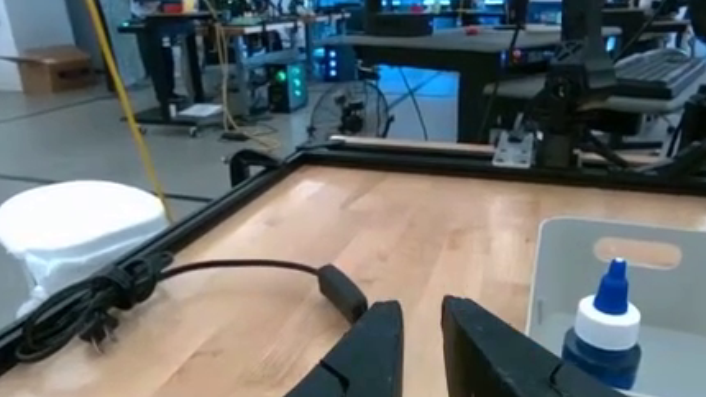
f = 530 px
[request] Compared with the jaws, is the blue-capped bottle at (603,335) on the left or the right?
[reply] right
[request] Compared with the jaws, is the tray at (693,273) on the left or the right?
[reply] right
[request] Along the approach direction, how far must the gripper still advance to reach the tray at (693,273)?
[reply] 10 in
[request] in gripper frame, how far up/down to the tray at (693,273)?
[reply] down: 4 in
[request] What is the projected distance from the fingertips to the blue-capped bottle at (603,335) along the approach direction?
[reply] 5 in
